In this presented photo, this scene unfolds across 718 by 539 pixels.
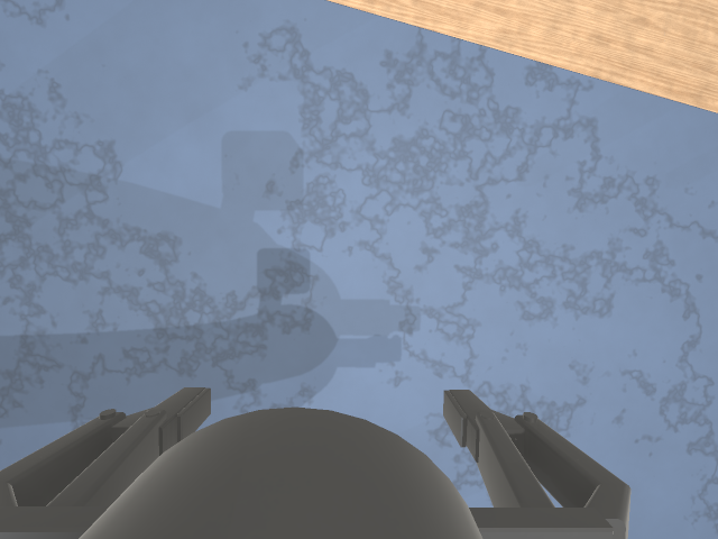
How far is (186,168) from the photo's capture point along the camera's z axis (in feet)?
0.897

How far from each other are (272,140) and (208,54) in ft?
0.289

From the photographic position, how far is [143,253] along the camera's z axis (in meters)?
0.278

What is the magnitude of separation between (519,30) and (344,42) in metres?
1.295

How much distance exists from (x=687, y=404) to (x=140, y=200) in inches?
21.02

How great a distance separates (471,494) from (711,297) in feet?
0.947

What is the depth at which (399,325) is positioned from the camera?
28.7 centimetres

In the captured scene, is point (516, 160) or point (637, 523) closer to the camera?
point (516, 160)

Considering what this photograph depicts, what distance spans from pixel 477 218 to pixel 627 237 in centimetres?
13.9

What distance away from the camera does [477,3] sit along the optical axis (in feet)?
3.830

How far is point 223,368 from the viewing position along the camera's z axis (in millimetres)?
286

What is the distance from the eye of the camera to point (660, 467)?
30.3cm

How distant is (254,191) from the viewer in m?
0.276

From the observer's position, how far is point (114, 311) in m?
0.281

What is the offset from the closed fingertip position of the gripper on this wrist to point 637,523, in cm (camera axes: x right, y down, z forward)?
(28.3, 18.9, 16.9)

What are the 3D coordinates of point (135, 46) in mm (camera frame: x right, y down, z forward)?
(-188, -187, 266)

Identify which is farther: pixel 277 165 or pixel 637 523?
pixel 637 523

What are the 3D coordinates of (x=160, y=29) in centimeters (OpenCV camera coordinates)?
(-16.6, -20.1, 26.5)

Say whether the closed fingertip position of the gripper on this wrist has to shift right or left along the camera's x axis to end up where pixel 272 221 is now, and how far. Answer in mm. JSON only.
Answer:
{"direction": "left", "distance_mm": 63}

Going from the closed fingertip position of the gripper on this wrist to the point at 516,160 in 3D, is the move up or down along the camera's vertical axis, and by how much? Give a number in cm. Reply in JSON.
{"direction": "up", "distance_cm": 15.4}

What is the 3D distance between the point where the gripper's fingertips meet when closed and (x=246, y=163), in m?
0.219

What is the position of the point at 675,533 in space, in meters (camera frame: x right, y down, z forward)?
(0.308, 0.257, 0.308)

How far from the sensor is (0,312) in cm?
27.8

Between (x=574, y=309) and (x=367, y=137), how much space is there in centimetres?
24.4
